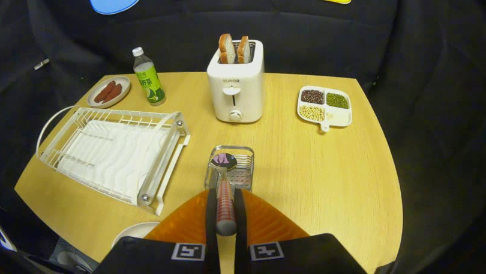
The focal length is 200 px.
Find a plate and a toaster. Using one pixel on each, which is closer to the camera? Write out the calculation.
Plate: pixel (119, 79), depth ~ 72.1 cm
Toaster: pixel (237, 88), depth ~ 40.4 cm
Compare the depths: 40.4 < 72.1
Answer: toaster
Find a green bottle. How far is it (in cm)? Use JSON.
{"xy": [146, 74], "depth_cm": 50.4}
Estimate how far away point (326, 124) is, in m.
0.424
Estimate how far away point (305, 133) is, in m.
0.430
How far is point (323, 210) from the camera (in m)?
0.278
